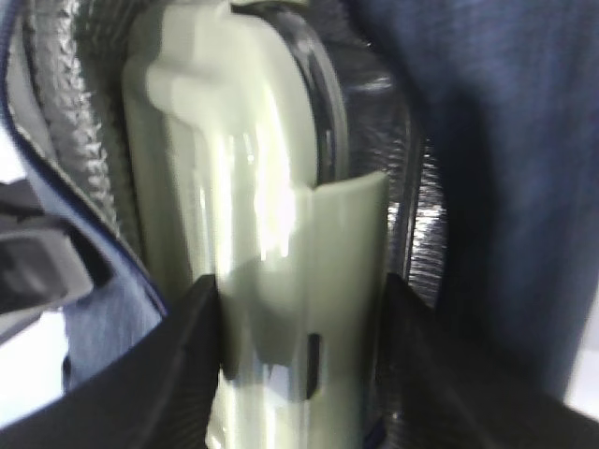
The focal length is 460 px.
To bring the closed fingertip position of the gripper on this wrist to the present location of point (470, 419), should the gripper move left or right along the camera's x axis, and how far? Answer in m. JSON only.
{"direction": "right", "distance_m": 0.023}

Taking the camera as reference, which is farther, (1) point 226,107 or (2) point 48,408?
(1) point 226,107

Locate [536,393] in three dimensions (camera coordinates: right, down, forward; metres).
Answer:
(0.035, 0.028, 0.069)

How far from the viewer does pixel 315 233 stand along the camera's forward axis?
0.09 meters

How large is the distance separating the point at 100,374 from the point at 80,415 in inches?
0.50

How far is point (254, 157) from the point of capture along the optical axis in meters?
0.09

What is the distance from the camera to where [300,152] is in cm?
9.0

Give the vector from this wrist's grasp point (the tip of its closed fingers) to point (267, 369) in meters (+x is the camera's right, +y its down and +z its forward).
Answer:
(-0.007, 0.012, -0.016)

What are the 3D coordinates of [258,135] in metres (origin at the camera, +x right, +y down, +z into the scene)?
(-0.009, -0.014, 0.092)

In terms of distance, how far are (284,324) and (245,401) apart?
1.05 inches

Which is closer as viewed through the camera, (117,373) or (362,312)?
(117,373)

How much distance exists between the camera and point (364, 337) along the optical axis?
10.6cm

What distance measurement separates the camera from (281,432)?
0.362 feet

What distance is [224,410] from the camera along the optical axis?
12.1 centimetres

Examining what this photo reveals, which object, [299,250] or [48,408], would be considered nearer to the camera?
[48,408]

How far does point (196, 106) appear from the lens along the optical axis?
0.10 meters

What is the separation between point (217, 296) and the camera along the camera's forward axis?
109mm

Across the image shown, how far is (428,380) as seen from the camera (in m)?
0.08

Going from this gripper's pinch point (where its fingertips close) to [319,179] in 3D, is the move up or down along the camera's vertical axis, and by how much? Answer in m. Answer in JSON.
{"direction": "up", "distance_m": 0.031}

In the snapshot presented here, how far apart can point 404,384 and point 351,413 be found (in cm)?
2.5

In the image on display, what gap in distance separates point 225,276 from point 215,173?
0.079 feet

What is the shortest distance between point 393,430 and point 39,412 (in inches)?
2.85

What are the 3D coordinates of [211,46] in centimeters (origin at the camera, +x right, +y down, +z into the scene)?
(-1.9, -3.5, 9.9)

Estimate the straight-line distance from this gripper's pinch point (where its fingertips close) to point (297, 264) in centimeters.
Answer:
2.9

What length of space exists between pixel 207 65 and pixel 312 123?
2.9 centimetres
